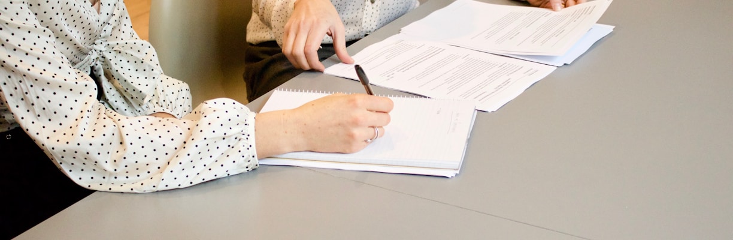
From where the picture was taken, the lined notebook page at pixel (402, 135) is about 90.0 cm away.
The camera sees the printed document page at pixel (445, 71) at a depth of 105.6 cm.
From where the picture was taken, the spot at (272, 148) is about 87.0 cm away.
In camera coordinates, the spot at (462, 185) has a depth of 82.2 cm.
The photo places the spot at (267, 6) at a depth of 127.7 cm.
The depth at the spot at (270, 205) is 81.0 cm.
